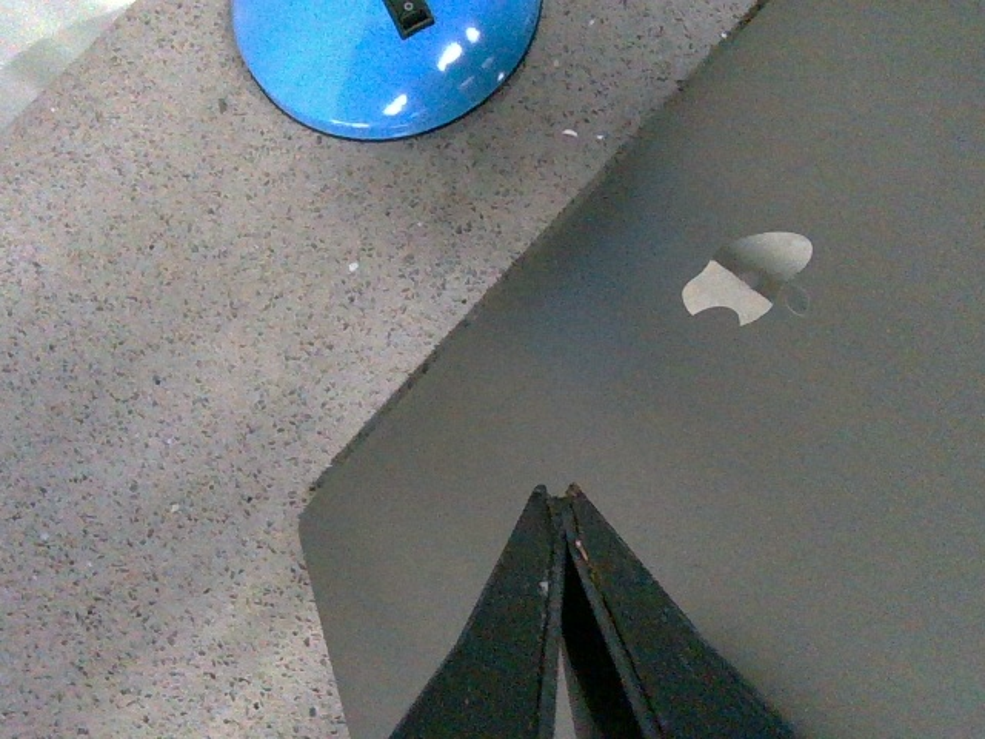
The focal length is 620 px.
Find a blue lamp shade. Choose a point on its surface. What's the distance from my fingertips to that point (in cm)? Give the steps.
Where the fingertips would meet: at (545, 508), depth ≈ 10.2 cm
Blue lamp shade: at (371, 70), depth ≈ 25.5 cm
Ahead = object depth - fingertip depth = 25.5 - 10.2 = 15.3 cm
Right of the fingertips ≈ -5.9 cm
Down from the fingertips ≈ -15.0 cm
Distance = sqrt(ahead^2 + right^2 + down^2) = sqrt(15.3^2 + (-5.9)^2 + (-15.0)^2) = 22.2 cm
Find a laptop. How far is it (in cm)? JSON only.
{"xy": [736, 347], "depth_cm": 22.4}
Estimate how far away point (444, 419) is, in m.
0.236
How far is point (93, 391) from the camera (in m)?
0.260
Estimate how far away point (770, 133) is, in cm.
24.1
